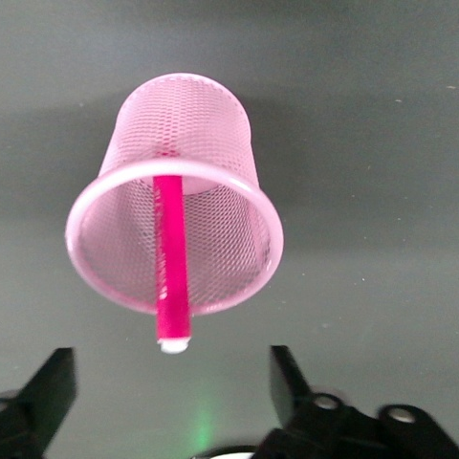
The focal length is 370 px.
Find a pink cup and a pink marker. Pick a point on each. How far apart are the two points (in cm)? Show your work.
Pink cup: at (218, 134), depth ≈ 15.6 cm
Pink marker: at (171, 258), depth ≈ 16.4 cm
Offset across the image ≈ 5.7 cm
Depth offset = 16.4 − 15.6 = 0.8 cm
Distance = √(offset across the image² + depth offset²) = √(5.7² + 0.8²) = 5.8 cm
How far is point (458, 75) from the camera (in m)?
0.200
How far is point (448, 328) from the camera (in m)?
0.364
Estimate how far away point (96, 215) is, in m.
0.175
